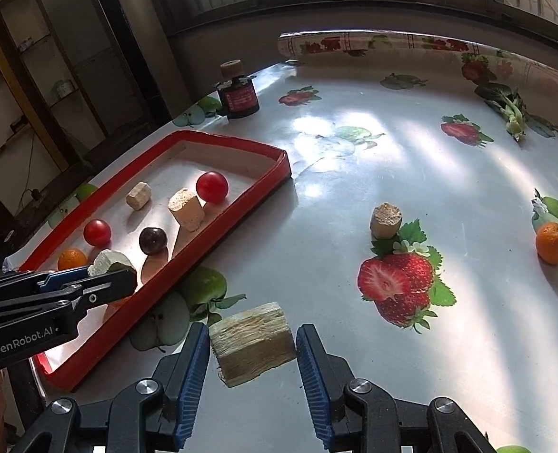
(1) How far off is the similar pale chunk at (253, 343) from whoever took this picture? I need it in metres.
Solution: Roughly 0.107 metres from the viewpoint.
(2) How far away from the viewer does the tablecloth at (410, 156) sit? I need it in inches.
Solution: Approximately 11.7 inches.
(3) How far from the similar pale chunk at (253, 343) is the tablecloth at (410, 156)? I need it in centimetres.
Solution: Somewhere around 27.5 centimetres.
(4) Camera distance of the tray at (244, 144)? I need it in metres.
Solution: About 0.324 metres from the camera.
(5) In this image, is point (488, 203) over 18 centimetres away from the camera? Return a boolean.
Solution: true
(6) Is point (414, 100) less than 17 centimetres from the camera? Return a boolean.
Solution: false
